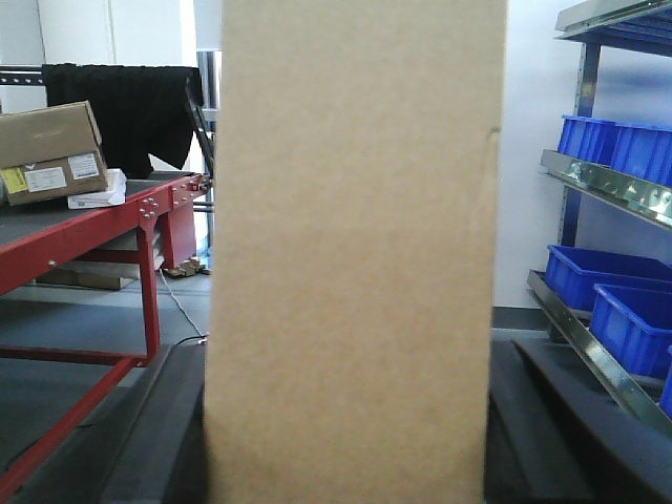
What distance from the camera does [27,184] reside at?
1480mm

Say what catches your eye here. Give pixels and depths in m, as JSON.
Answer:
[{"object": "plain tan cardboard box", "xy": [352, 253], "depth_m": 0.078}]

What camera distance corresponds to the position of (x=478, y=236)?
0.257 ft

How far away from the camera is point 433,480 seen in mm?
79

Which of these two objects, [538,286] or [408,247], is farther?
[538,286]

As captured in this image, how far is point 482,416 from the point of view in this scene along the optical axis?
79mm

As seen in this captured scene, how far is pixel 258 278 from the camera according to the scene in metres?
0.079

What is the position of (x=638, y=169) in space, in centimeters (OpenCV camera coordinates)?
(84.4, -18.1, 146.6)

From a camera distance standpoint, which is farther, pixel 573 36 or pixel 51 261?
pixel 573 36

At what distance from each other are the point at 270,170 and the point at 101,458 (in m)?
0.047

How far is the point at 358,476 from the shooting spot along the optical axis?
7.9cm

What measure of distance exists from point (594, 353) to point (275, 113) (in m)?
1.782

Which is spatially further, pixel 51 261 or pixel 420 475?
pixel 51 261

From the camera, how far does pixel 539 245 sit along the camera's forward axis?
2.317m

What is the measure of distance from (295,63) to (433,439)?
6.1cm

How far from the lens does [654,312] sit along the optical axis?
1.650m

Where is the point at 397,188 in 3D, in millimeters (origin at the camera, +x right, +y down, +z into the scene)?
(9, -7, 78)

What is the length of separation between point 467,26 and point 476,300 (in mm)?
42
